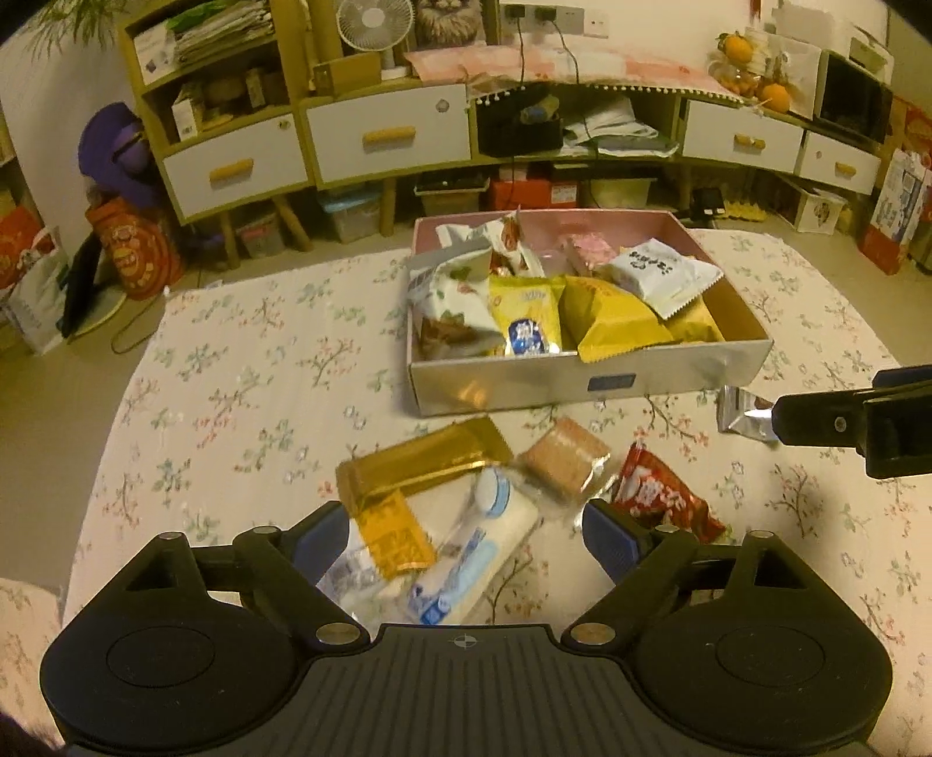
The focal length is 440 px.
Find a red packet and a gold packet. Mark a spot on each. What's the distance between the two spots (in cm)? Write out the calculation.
Red packet: pixel (652, 492), depth ≈ 20.1 cm
Gold packet: pixel (412, 466), depth ≈ 25.2 cm
Offset in the image plane ≈ 12.5 cm
Depth offset = 25.2 - 20.1 = 5.1 cm
Total distance = sqrt(offset in the image plane^2 + depth offset^2) = sqrt(12.5^2 + 5.1^2) = 13.5 cm
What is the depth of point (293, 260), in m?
1.05
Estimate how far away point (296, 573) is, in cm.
7.8
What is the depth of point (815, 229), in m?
1.07
